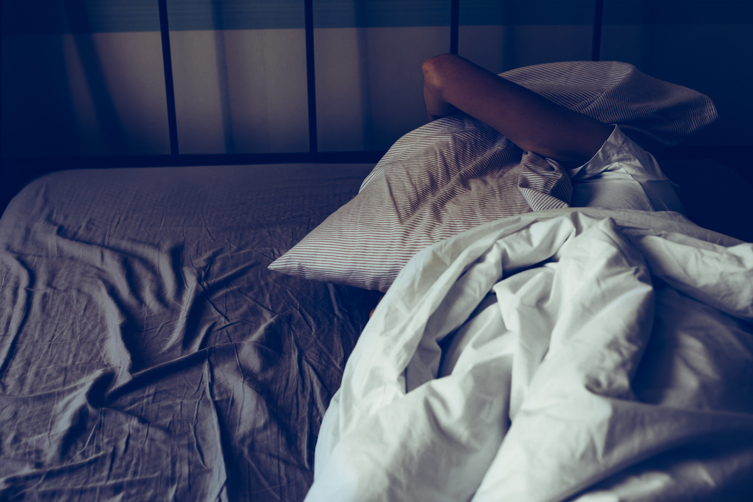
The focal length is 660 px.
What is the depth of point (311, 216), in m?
1.125
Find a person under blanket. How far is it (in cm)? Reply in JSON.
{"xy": [552, 138], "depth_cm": 100.2}
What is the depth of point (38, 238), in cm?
103.5
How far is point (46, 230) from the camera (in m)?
1.050
